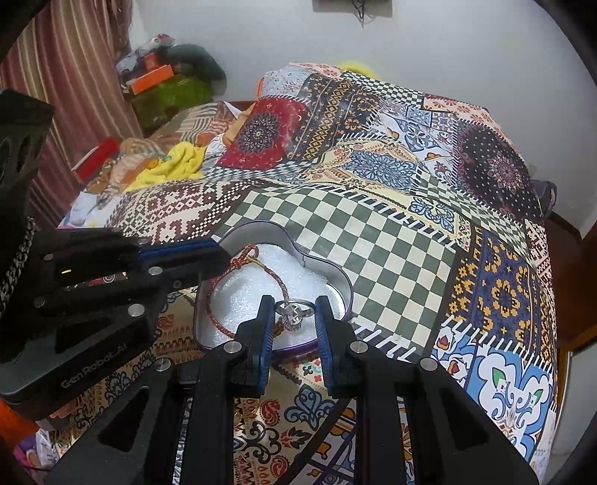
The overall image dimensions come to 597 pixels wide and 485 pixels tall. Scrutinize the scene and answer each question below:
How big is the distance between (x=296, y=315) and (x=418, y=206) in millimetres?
155

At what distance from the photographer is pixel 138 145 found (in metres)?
0.728

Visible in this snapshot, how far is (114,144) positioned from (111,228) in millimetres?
1167

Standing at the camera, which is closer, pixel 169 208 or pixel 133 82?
pixel 169 208

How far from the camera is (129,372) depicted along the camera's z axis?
0.433 feet

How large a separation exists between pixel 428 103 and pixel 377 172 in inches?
16.60

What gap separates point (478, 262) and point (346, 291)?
14.2cm

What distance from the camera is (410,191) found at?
0.222 meters

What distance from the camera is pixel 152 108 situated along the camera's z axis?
3.684ft

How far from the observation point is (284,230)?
0.529 ft

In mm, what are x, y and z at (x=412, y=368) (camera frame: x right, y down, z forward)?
(43, 43, 66)

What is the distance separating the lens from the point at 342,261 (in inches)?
7.07

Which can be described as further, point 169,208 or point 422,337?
point 169,208

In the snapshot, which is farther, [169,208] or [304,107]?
[304,107]

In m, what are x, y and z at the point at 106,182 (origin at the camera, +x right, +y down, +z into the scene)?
(-0.682, -0.236, 0.626)

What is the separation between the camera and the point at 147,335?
0.231 ft

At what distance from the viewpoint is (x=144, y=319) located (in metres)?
0.070

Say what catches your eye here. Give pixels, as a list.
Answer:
- silver ring [294, 311]
